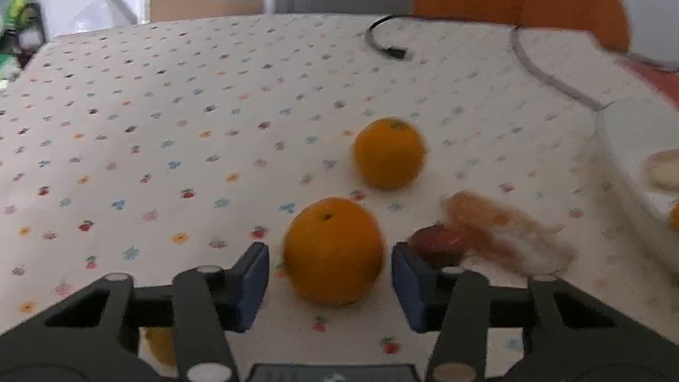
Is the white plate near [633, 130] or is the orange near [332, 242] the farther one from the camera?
white plate
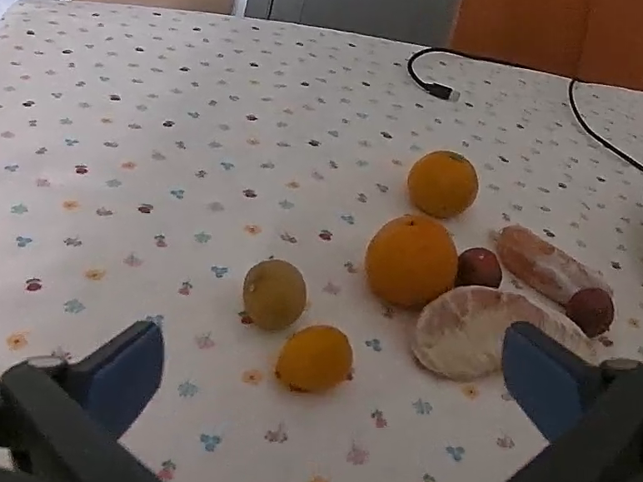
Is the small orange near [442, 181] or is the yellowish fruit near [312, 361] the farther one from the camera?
small orange
